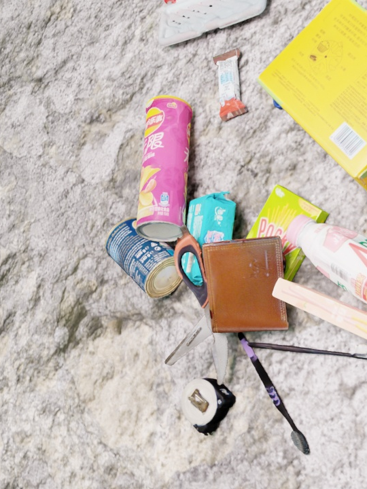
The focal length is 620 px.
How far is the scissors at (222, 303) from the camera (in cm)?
81.3
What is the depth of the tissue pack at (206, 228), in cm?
86.8
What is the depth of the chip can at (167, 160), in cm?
91.4
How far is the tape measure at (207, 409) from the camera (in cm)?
85.7
